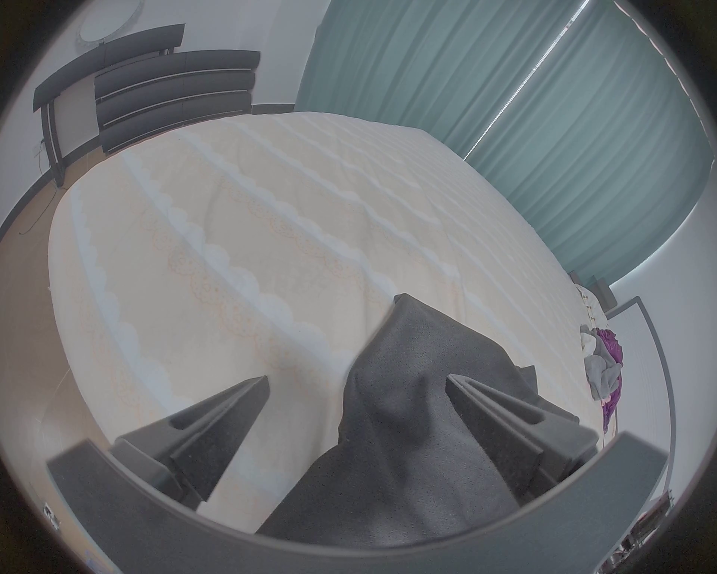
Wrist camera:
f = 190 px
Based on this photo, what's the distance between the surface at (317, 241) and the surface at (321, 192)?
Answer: I get 7.5 cm.
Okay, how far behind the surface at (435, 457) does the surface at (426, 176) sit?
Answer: Just about 28.4 cm.
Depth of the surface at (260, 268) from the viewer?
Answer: Estimated at 12.2 cm.
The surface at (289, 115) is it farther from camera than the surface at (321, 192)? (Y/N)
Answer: Y
